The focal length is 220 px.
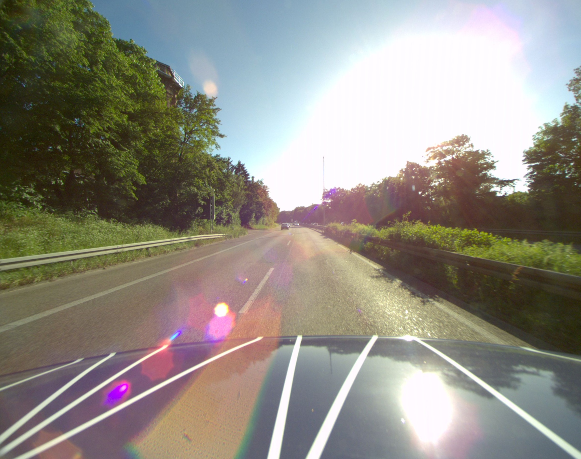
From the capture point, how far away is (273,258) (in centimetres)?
1069

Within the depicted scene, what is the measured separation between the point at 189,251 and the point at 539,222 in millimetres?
28453

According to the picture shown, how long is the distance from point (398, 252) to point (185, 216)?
20.1 m

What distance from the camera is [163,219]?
20.5 metres

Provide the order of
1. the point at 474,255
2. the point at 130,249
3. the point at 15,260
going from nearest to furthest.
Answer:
the point at 474,255, the point at 15,260, the point at 130,249

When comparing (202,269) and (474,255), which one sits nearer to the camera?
(474,255)

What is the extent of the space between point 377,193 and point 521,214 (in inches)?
1482

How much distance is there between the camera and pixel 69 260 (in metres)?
8.22

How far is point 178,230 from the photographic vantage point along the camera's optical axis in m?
21.6

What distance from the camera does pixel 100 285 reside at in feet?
23.2

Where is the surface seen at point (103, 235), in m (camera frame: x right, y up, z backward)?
(-10.11, -0.32, -12.62)

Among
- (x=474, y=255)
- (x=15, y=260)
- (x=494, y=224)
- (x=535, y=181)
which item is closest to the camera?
(x=474, y=255)

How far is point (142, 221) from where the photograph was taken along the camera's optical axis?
17873mm

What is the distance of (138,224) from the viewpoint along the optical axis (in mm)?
17654

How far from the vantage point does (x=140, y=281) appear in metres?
7.31

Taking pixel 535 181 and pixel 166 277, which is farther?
pixel 535 181

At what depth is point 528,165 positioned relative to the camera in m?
18.6

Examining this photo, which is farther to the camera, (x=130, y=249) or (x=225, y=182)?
(x=225, y=182)

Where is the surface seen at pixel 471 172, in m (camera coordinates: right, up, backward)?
(21.73, 6.84, -25.61)

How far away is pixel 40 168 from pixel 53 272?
7.41m

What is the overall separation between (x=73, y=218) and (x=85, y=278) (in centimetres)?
713

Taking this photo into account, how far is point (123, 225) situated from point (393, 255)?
57.8 feet

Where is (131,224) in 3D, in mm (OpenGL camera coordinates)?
(-11490, 352, -16838)
